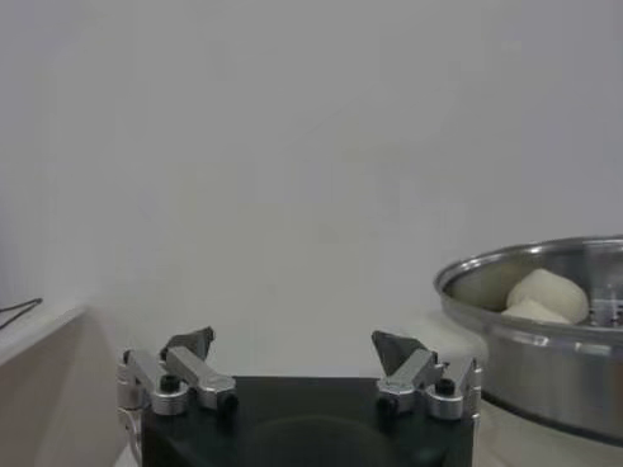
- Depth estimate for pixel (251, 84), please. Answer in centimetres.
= 63.3
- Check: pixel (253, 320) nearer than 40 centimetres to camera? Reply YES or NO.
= NO
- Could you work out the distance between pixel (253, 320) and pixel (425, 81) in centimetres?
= 45.6
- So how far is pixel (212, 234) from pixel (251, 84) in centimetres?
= 23.9
